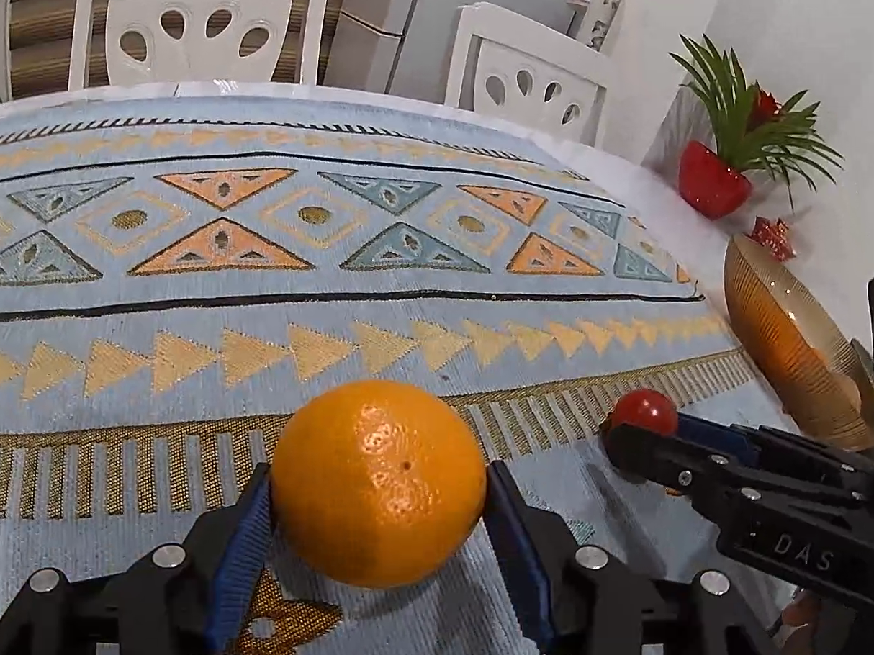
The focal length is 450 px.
Which direction, right or left, would a robot push the orange @ (379, 471) to get it to the red plant pot @ (710, 184)? Answer: right
left or right: which way must the red fruit @ (647, 409) shift to be centred horizontally in the frame? Answer: left
Using the patterned cloth @ (62, 331) as the anchor, which vertical direction in the image is the orange @ (379, 471)? Answer up or down. Answer: down
What depth direction, closer to the camera or farther from it, takes the patterned cloth @ (62, 331) to the orange @ (379, 471)? Answer: closer
To bring the orange @ (379, 471) to the patterned cloth @ (62, 331), is the motion to the right or to the left in the image? Answer: left
